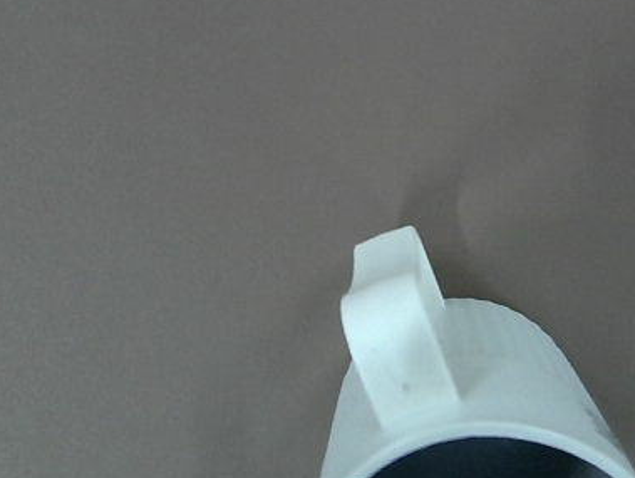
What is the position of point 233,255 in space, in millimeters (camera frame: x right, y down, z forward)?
(-27, 5, 251)

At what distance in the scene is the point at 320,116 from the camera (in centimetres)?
23.8

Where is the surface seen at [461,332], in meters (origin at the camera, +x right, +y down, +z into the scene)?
(0.039, 0.025, 0.211)

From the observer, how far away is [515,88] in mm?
230

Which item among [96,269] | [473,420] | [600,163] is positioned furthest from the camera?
[96,269]

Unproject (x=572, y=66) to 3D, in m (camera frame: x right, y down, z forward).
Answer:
(0.076, -0.052, 0.227)

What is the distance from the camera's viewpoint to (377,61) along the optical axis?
23.3 cm

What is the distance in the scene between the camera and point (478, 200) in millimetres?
239

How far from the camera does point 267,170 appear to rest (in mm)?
244

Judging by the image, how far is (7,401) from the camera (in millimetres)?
271

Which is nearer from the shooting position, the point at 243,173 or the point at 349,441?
the point at 349,441

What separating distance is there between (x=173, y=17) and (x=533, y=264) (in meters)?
0.134

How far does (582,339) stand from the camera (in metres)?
0.246

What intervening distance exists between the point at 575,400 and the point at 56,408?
0.170 meters

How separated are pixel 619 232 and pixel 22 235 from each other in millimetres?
189

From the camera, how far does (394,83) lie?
234mm

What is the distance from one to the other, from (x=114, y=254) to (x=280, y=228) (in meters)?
0.054

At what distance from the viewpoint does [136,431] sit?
0.269m

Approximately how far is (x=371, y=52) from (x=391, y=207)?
0.048 metres

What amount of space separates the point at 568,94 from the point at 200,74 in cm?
11.2

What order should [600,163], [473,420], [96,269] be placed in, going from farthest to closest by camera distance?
[96,269] > [600,163] > [473,420]

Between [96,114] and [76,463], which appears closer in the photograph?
[96,114]

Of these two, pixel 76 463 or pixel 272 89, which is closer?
pixel 272 89
